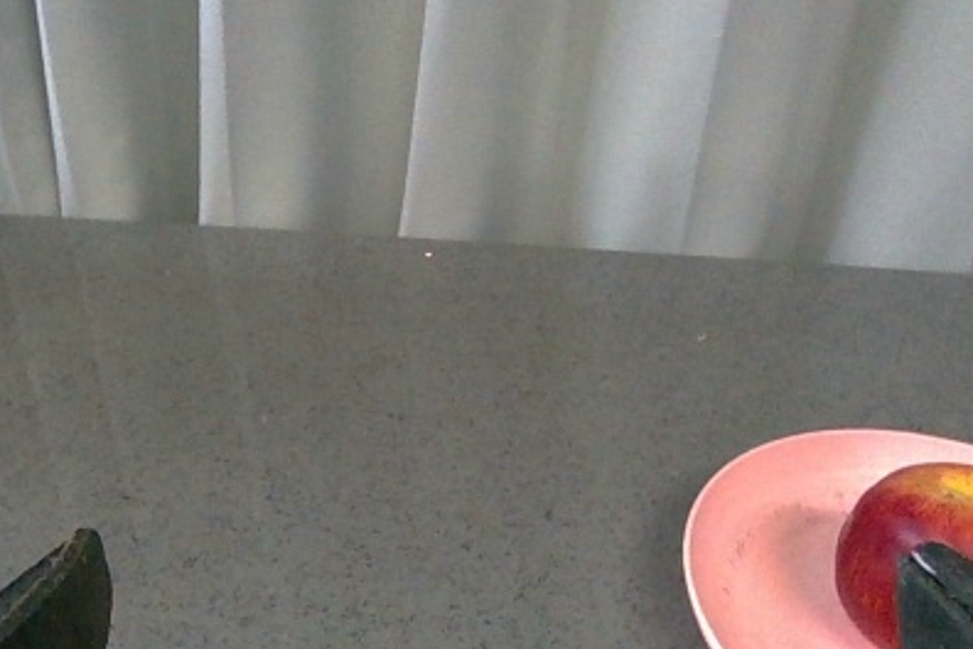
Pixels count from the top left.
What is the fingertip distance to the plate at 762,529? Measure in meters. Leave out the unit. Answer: 0.390
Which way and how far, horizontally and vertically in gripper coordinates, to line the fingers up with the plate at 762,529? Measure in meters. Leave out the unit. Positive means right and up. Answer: 0.158, -0.224
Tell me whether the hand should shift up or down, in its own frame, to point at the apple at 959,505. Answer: down
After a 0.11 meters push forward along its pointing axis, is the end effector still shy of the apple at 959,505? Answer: yes
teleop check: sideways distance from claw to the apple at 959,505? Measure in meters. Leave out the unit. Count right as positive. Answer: 0.202
